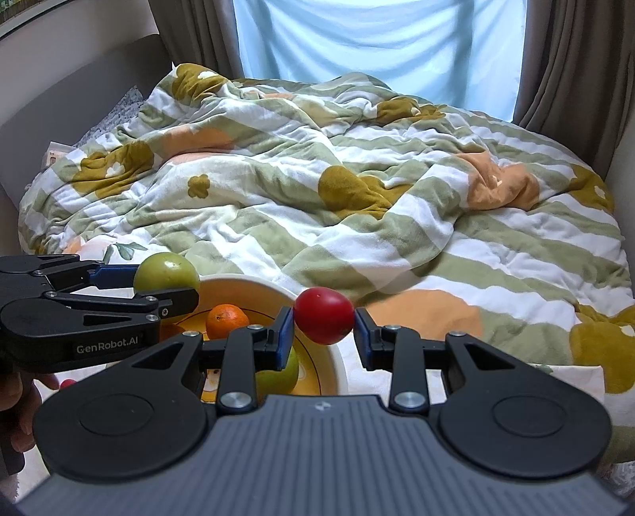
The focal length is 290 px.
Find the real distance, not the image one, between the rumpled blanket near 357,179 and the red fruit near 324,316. 0.48 m
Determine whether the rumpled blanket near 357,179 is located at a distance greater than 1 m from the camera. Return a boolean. False
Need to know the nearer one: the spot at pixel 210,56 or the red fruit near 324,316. The red fruit near 324,316
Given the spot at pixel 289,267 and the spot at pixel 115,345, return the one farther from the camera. The spot at pixel 289,267
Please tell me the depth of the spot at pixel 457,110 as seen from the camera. 0.82 m
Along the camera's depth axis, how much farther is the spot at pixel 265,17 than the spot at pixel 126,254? 0.76 m
